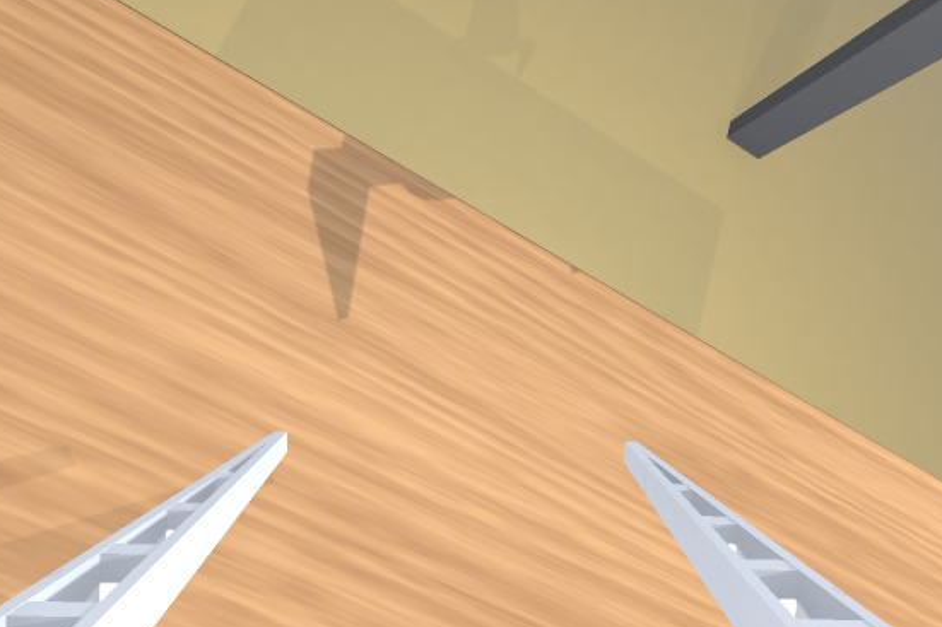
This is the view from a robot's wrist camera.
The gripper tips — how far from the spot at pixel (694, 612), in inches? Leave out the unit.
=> 6.0
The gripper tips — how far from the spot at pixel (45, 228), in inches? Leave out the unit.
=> 6.4
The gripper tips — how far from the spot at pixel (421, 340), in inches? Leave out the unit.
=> 2.6
